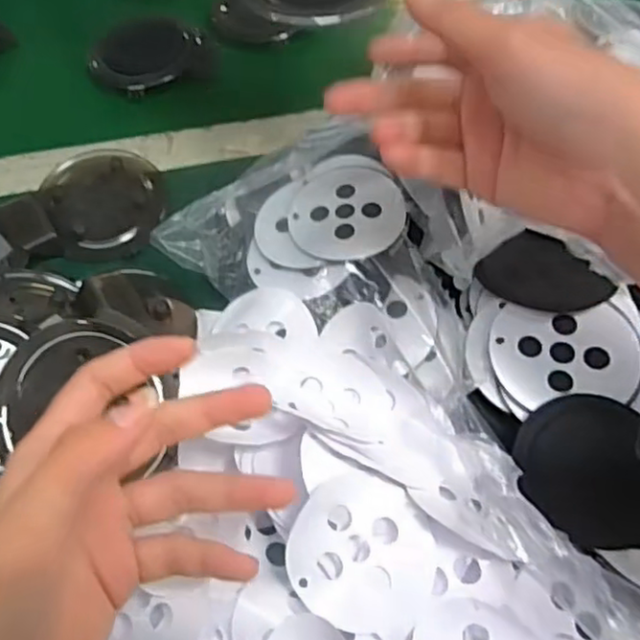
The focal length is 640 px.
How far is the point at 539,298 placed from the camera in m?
0.330

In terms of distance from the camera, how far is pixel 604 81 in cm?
23.3

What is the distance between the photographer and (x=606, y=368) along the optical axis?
0.320 metres

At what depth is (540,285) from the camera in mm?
335

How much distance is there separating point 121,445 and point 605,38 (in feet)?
1.308

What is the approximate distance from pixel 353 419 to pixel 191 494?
0.330 ft

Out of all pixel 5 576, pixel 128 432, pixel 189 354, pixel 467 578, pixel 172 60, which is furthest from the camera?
pixel 172 60

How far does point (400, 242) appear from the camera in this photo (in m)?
0.346

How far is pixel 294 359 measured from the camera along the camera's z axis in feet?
1.093

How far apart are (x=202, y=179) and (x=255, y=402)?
222 mm

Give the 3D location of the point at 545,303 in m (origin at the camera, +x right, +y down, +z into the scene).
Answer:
(0.103, -0.009, 0.329)

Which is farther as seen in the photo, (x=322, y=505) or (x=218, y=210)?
(x=218, y=210)

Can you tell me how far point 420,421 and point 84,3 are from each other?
0.726 meters

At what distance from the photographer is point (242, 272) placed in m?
0.360

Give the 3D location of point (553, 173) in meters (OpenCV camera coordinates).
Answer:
(0.083, -0.055, 0.252)

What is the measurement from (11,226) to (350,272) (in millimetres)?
208

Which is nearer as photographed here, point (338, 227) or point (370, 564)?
point (370, 564)

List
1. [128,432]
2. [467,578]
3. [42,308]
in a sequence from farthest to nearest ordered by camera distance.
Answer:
1. [42,308]
2. [467,578]
3. [128,432]

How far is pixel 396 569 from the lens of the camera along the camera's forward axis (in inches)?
11.18

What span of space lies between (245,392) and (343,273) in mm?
112

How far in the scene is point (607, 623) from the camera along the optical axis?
0.960 feet

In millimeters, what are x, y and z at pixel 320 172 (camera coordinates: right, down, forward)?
(-1, -85, 368)
